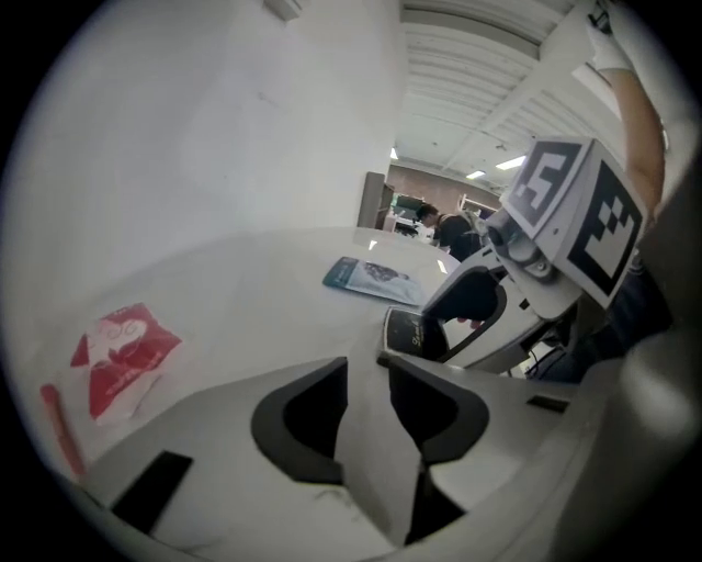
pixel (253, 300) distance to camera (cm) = 16.5
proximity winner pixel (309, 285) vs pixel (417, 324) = pixel (417, 324)
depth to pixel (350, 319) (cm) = 17.2
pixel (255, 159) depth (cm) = 28.6
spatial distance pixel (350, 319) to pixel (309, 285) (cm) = 7.6
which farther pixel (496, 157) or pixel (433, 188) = pixel (433, 188)
